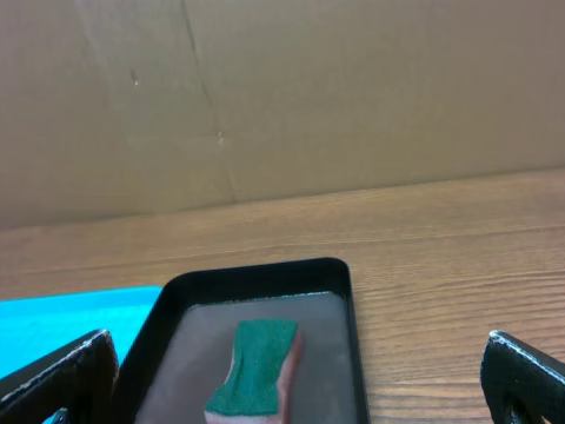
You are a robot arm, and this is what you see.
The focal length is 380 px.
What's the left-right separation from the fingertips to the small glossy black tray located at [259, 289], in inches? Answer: 1.6in left
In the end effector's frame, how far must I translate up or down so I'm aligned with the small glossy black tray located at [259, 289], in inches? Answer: 6.7in down
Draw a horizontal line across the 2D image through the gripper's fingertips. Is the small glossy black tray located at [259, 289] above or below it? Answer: above
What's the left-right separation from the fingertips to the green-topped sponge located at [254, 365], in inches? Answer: 1.3in left
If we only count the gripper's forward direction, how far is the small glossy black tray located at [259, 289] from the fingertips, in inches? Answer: roughly 10.2in
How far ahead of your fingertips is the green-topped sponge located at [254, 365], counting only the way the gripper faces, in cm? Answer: roughly 14.4cm
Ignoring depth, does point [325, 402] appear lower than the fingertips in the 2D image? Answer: yes
